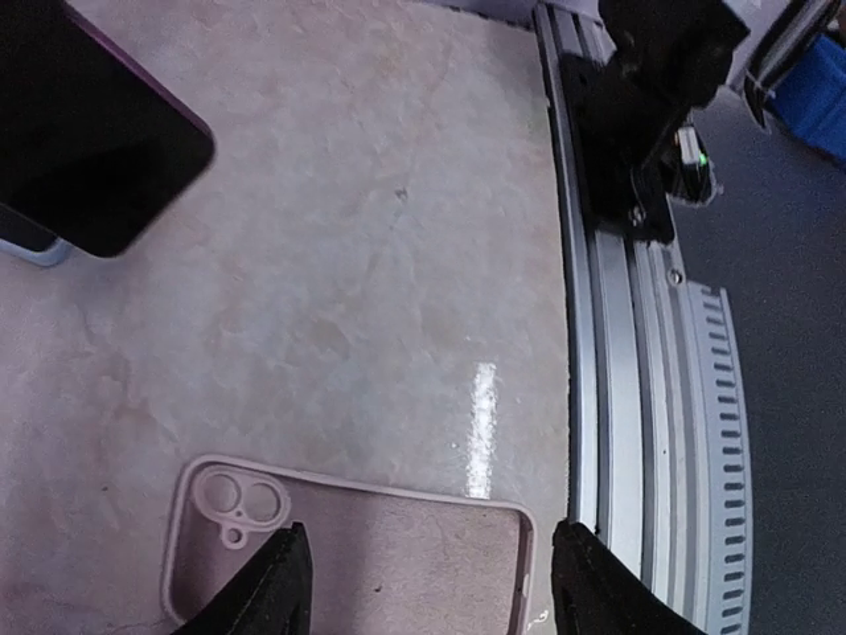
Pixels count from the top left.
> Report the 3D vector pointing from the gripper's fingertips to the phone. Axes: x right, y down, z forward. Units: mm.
(-108, -106, 27)
